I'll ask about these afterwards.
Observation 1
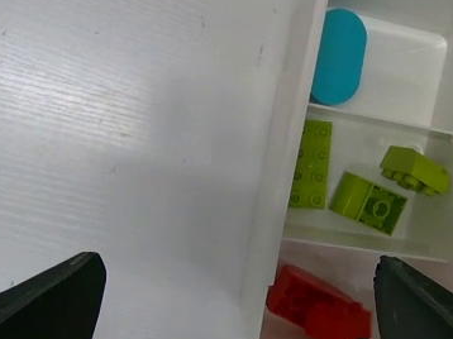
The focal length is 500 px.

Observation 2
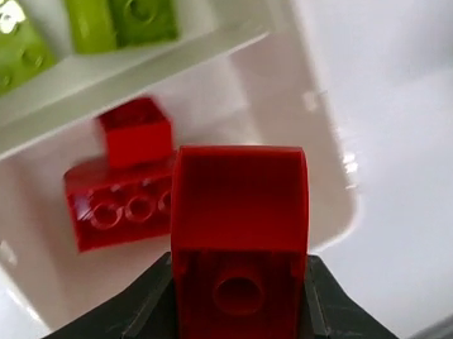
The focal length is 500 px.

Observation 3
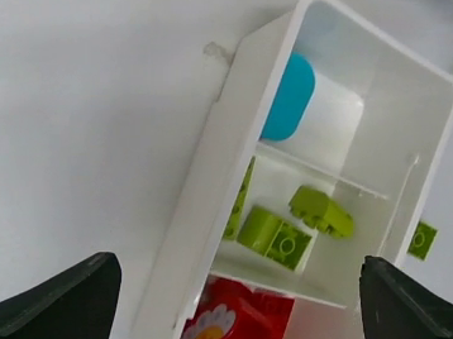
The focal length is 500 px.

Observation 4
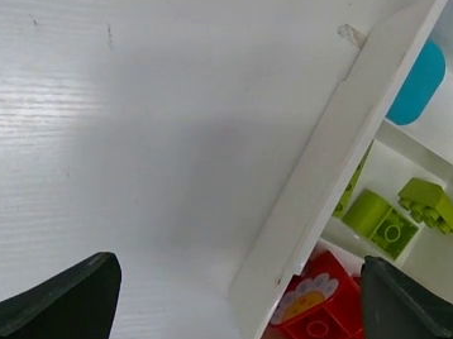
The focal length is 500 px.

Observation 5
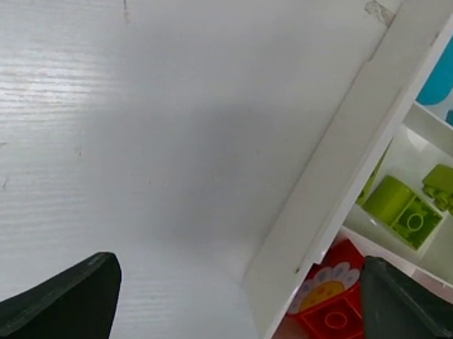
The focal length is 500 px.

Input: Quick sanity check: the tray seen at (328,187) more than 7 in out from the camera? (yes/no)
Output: Yes.
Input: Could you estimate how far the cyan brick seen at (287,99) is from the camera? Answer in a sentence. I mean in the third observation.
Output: I'd estimate 13.6 in.
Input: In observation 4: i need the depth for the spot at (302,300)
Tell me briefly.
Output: Approximately 12.0 in.
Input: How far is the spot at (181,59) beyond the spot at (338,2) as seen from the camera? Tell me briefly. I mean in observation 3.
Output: Estimated 2.5 in.
